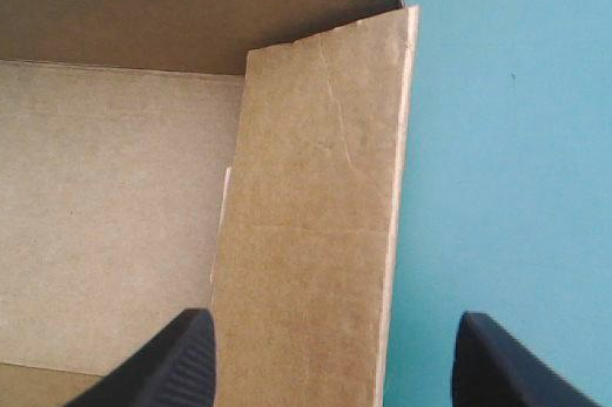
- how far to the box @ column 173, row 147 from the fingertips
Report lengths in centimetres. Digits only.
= 23.8
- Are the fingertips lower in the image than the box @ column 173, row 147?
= yes
